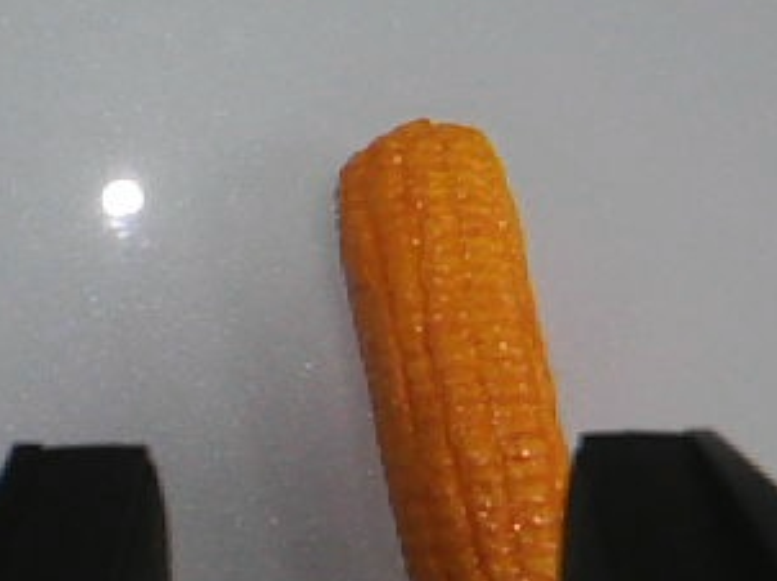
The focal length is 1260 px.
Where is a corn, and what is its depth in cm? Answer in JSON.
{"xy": [477, 461], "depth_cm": 26.5}
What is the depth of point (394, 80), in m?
0.366
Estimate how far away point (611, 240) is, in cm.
33.8
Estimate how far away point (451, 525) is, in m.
0.262
